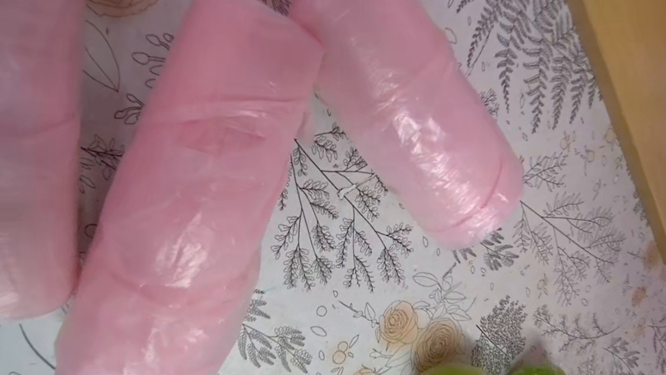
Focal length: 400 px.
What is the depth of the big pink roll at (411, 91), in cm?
16.3
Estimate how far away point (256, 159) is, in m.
0.140
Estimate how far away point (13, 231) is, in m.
0.117
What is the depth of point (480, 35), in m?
0.225
